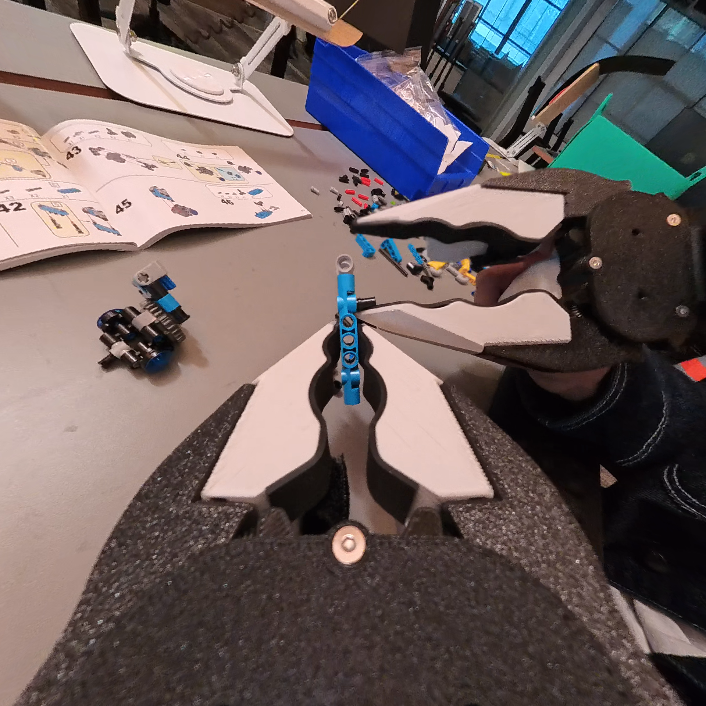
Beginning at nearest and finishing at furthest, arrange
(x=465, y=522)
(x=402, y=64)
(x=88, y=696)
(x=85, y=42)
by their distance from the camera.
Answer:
(x=88, y=696), (x=465, y=522), (x=85, y=42), (x=402, y=64)

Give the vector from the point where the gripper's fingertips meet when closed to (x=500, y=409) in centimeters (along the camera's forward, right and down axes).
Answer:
(12.5, 13.8, 6.7)

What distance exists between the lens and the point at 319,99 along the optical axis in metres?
0.502

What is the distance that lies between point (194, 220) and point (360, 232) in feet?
0.515

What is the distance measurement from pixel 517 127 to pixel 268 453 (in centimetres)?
358.7

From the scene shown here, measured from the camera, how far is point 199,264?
22.6 cm

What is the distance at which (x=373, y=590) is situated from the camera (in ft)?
0.151

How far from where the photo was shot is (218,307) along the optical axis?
212 millimetres

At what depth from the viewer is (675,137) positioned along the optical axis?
13.566 ft

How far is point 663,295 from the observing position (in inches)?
5.28

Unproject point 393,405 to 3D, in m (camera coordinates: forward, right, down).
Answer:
(0.086, 0.012, 0.015)

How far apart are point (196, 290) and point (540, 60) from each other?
7.583 m

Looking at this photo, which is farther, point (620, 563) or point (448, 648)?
point (620, 563)

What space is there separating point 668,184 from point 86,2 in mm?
2282

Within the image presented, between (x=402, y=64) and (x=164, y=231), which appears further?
(x=402, y=64)

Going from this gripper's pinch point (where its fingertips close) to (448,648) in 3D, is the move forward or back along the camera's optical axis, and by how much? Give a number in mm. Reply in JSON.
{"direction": "back", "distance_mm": 112}

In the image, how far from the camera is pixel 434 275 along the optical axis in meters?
0.383

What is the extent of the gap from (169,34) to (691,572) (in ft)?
9.241

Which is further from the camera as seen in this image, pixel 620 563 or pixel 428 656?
pixel 620 563

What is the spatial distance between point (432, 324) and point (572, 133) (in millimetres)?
6635

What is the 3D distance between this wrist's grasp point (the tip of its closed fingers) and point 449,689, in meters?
0.129

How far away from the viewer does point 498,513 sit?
6.0 cm

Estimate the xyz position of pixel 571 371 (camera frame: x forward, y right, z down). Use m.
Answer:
(0.137, 0.101, 0.009)

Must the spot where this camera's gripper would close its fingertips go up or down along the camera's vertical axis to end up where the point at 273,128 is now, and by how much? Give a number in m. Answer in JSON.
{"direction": "up", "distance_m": 0.304}

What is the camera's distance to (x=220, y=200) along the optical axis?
26.9 cm

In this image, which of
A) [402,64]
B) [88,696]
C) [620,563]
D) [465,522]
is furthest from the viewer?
[402,64]

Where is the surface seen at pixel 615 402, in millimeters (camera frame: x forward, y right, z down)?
(242, 215, 41)
